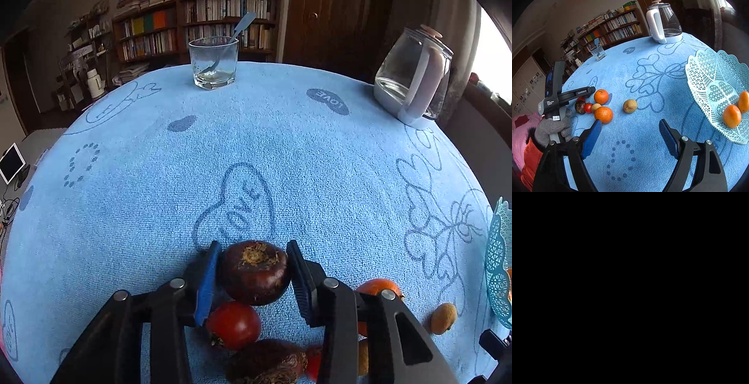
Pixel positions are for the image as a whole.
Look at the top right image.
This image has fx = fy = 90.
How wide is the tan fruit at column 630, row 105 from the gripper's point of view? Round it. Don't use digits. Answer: Three centimetres
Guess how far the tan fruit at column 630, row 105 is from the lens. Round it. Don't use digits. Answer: Seventeen centimetres
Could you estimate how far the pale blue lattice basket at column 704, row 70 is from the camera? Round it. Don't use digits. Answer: Fifteen centimetres
